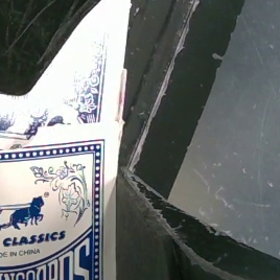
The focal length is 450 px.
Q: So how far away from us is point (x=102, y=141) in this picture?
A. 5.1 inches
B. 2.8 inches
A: A
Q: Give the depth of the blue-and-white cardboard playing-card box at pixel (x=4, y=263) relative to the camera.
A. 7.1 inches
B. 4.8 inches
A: B
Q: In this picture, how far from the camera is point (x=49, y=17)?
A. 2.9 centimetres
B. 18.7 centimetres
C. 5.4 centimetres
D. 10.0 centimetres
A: D
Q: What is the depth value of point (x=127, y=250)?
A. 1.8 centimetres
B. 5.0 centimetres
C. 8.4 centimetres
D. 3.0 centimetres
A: C
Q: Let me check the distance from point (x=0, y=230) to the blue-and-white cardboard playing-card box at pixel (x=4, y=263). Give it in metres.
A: 0.010 metres
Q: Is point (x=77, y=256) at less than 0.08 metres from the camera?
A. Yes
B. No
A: B
